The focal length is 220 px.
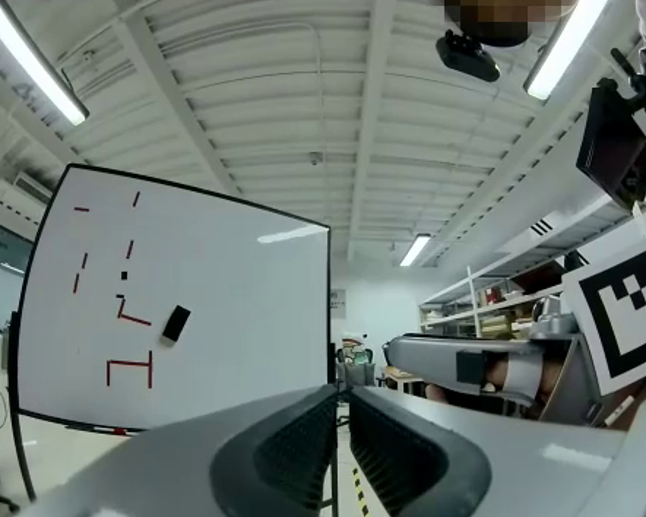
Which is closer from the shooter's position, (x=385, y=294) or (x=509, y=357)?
(x=509, y=357)

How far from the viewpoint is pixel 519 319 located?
5.351 ft

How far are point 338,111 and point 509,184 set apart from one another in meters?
2.370

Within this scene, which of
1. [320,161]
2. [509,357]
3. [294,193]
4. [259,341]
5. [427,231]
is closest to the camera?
[509,357]

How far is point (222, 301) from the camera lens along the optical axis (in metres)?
0.766

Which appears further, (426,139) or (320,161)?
(320,161)

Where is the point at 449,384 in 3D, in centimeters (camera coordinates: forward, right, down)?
(11.0, 7.8, 7.8)

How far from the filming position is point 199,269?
75.9cm

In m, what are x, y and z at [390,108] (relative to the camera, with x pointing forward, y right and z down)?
(1.668, 0.553, -1.298)

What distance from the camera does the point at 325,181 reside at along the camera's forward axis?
2616 millimetres

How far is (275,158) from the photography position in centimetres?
229.5

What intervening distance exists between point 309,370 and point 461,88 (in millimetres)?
2240

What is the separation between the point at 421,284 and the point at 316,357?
3.881m

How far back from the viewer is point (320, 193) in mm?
2883

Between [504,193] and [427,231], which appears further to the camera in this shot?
[427,231]

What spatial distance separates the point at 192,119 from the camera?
5.519 feet

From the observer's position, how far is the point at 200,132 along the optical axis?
1849 mm

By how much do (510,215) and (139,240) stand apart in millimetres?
3786

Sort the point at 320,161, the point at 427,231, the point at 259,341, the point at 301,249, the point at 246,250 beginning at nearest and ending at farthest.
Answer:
the point at 259,341
the point at 246,250
the point at 301,249
the point at 320,161
the point at 427,231

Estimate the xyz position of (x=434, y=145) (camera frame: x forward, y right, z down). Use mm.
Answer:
(1975, 1106, -1178)

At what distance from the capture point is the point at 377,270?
4.284 m

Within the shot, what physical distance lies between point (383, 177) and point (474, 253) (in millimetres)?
2383

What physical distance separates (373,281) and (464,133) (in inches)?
117.27
